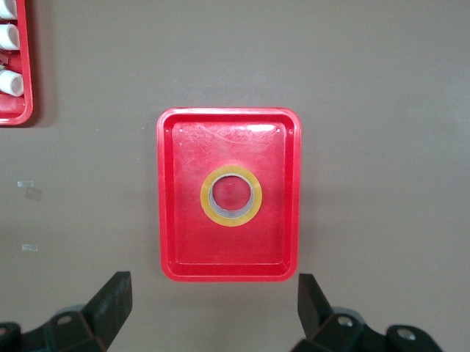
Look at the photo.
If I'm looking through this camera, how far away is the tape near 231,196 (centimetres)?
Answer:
Its depth is about 56.3 centimetres.
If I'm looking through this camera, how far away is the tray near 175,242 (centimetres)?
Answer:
Its depth is about 57.1 centimetres.
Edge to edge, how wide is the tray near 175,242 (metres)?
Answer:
I'd say 0.265 metres.
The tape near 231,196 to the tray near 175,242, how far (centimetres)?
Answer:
The distance is about 14.6 centimetres.
